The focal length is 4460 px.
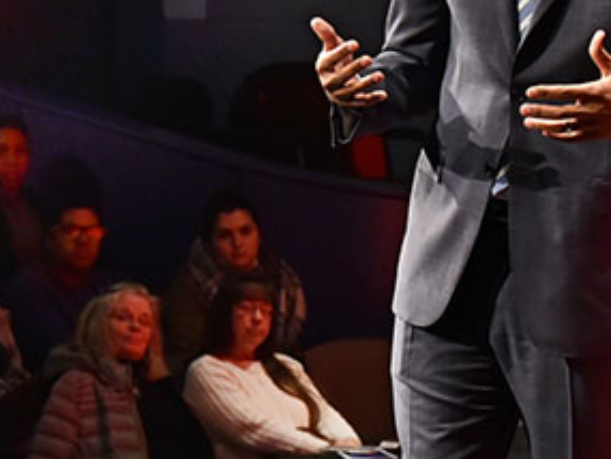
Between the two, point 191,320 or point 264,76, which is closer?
point 191,320

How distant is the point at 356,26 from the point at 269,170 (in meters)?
2.58

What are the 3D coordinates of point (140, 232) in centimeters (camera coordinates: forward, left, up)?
(1154, 43, -1)

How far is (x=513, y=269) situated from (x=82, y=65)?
35.7 feet

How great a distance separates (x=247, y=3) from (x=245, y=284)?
4.13 metres

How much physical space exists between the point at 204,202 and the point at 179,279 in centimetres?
80

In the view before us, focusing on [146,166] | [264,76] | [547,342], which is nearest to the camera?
[547,342]

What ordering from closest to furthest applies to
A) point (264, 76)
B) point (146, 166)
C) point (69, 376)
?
point (69, 376) → point (146, 166) → point (264, 76)

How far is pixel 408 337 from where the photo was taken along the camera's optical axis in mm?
4714

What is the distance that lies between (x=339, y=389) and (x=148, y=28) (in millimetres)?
4309

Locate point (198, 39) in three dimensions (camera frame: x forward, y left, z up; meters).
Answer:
(14.33, 0.34, 0.61)

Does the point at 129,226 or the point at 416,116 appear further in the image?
the point at 129,226

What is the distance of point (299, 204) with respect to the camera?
11860 millimetres

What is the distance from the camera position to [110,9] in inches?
611

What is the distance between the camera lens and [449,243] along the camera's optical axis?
461cm

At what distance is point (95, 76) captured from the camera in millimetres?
15389

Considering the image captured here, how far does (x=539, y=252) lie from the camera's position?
4.53 meters

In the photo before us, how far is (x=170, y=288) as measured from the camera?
1083cm

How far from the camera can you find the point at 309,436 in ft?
33.8

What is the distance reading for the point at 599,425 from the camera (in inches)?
180

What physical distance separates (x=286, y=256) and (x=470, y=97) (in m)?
7.17

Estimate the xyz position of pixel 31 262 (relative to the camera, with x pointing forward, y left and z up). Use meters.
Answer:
(10.79, 0.66, -0.08)

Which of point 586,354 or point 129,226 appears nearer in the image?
point 586,354
